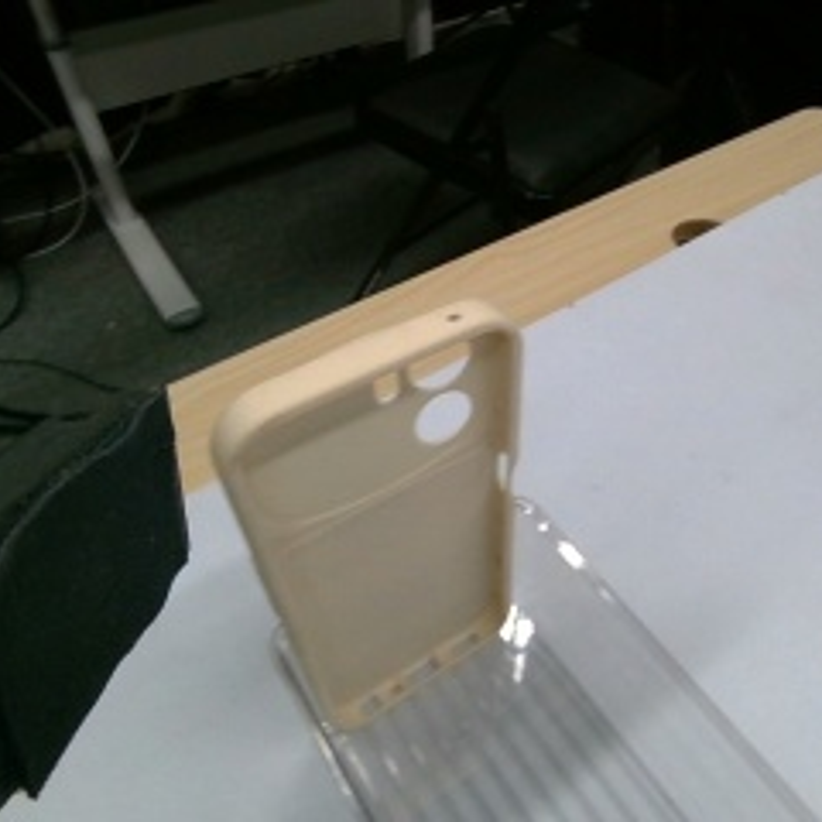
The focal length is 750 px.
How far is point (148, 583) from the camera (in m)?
0.082
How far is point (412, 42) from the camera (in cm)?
167.4
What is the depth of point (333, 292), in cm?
143.5
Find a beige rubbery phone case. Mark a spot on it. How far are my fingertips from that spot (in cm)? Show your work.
Where the fingertips would meet: pixel (562, 425), depth ≈ 11.2 cm
Beige rubbery phone case: pixel (361, 443), depth ≈ 19.3 cm
Forward = object depth − fingertip depth = 19.3 − 11.2 = 8.1 cm
Right of the fingertips ≈ -4.5 cm
Down from the fingertips ≈ 0.6 cm
Total distance = √(forward² + right² + down²) = √(8.1² + (-4.5)² + 0.6²) = 9.3 cm
